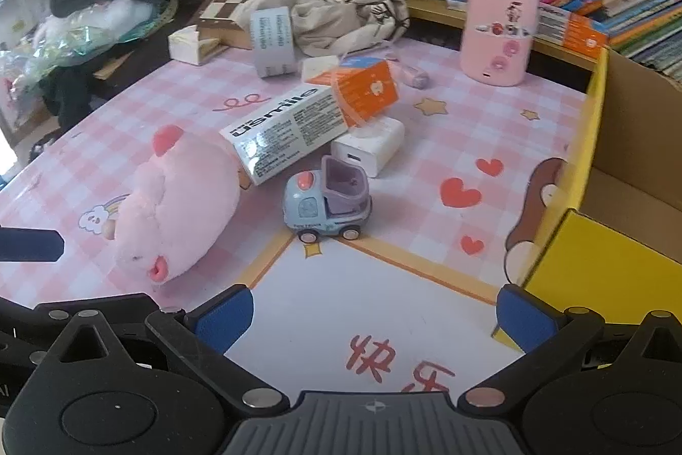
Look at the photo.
Poking the pink cylinder at (502, 16) so it moves away from the image's vertical centre line: left or right side? Left.
Cropping slivers off the image's upper edge, which object is lost sooner, the toy car or the pink cylinder at (502, 16)? The pink cylinder.
Suppose each object is pasted where the other one was. Is the pink cylinder at (502, 16) now to the right or left of the tape roll? Left.
To fill a windowsill from end to end, which would you need a smaller number of, the tape roll or the pink cylinder at (502, 16)? The pink cylinder.
If someone claimed the pink cylinder at (502, 16) is smaller than the tape roll, would they be in error? Yes.
Trimming the image from the bottom edge upward, which of the pink cylinder at (502, 16) or the toy car stays visible longer? The pink cylinder.
